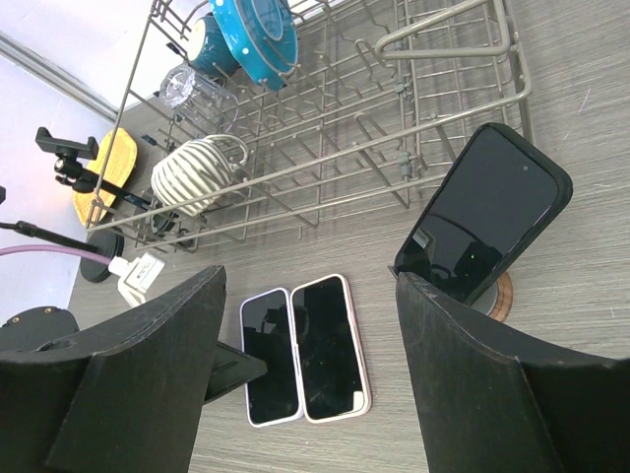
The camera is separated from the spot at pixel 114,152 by 32.7 inches.
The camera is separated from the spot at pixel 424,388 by 4.4 inches.
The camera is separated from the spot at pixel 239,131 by 24.2 inches.
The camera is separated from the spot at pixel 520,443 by 2.5 inches.
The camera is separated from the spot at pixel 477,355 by 3.0 inches.
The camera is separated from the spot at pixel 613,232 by 12.9 inches.
